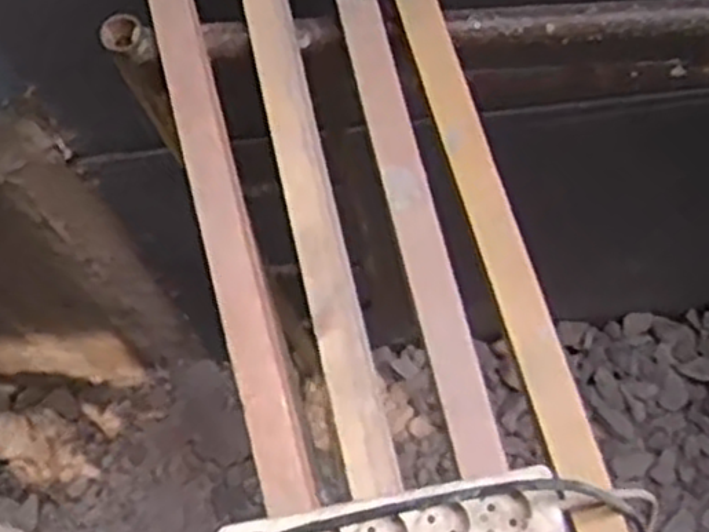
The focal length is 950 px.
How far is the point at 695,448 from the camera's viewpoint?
8.159 feet

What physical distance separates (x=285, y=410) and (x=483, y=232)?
0.725 ft

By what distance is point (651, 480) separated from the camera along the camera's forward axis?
2420 millimetres

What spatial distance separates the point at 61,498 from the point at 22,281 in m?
0.732

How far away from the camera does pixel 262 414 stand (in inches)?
29.88

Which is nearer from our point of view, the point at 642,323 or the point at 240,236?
the point at 240,236

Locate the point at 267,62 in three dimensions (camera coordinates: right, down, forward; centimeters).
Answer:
(-7.9, -18.7, 87.3)

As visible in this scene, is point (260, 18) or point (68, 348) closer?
point (260, 18)

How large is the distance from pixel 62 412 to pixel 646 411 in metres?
1.607

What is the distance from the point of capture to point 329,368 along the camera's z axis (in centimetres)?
76.5

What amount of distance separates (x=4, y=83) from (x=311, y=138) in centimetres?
71.0

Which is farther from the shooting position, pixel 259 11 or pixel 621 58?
pixel 621 58

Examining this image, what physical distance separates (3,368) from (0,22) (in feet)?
4.888

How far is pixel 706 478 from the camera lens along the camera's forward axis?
8.056 feet

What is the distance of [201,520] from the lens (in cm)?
240.9

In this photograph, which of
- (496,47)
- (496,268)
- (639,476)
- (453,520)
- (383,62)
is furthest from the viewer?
(639,476)

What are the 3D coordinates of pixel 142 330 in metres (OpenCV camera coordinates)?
(-0.535, 0.162, 2.429)

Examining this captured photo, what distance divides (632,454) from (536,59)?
1.644 meters

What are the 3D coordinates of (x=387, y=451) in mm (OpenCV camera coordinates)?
(26, 145, 742)

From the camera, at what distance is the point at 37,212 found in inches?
70.60

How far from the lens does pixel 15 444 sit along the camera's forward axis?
2648 mm

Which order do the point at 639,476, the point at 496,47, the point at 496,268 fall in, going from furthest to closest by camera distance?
the point at 639,476
the point at 496,47
the point at 496,268

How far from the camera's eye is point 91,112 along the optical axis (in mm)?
1422
